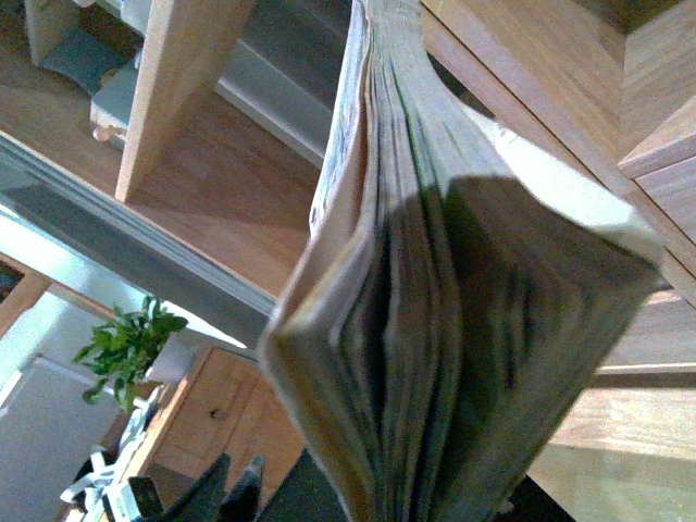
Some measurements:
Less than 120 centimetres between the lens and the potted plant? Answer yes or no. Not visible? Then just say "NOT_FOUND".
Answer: no
